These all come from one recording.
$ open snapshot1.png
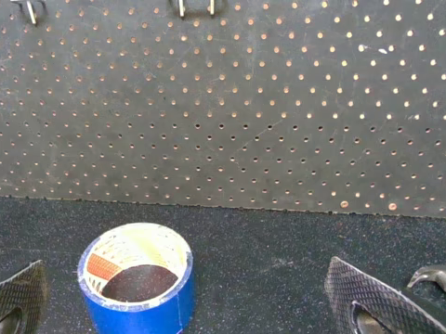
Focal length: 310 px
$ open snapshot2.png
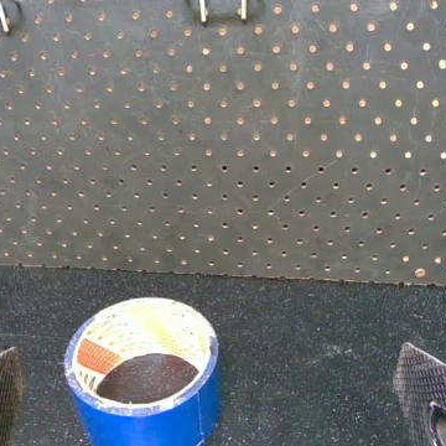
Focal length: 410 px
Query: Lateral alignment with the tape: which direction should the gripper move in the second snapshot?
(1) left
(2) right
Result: (1) left
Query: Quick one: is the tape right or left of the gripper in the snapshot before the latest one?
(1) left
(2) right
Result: (1) left
